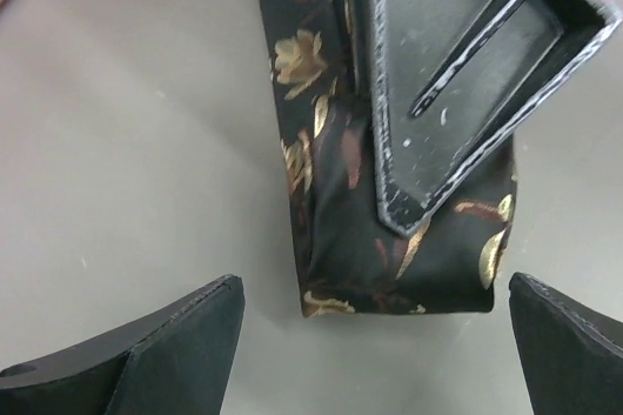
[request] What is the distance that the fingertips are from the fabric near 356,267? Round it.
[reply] 1 cm
